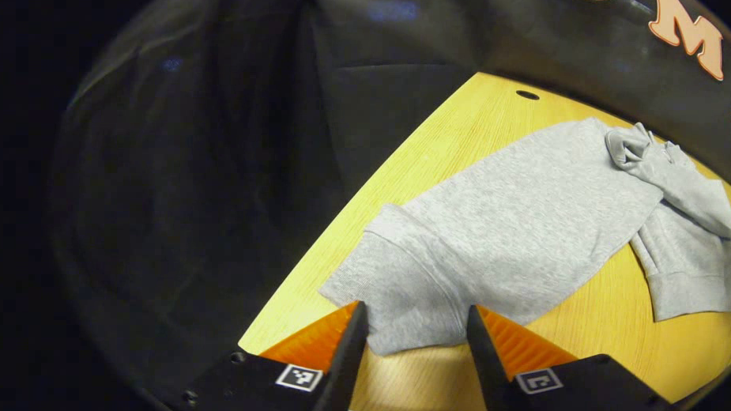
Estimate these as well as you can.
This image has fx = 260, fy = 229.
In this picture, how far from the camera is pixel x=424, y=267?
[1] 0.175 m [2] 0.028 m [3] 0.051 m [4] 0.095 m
1
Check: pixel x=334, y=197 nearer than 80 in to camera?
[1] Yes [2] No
1
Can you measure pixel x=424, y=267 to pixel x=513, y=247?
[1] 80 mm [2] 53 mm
1
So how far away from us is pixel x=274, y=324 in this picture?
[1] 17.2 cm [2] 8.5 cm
1
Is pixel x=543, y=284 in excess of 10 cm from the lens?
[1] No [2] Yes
2
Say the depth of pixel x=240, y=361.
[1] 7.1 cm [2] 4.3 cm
1
